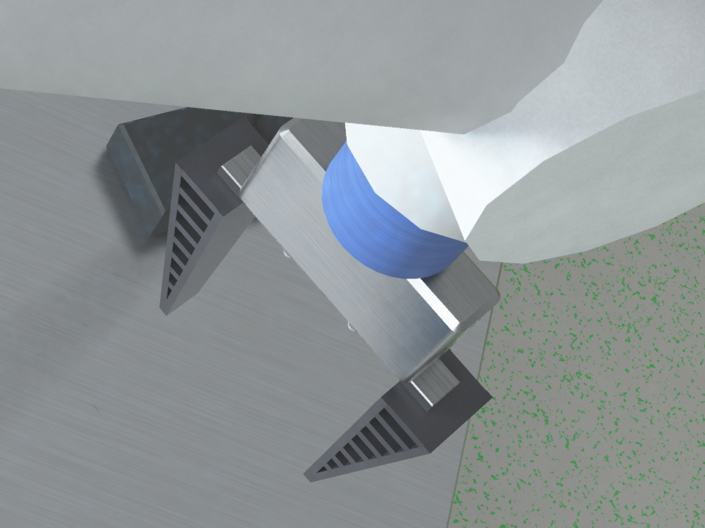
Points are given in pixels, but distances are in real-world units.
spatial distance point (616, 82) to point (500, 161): 3.4 cm.
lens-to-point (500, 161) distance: 40.8 cm.
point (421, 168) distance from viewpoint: 47.1 cm.
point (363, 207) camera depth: 52.0 cm.
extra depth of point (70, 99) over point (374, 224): 44.7 cm.
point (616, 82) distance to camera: 39.3 cm.
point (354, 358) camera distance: 96.7 cm.
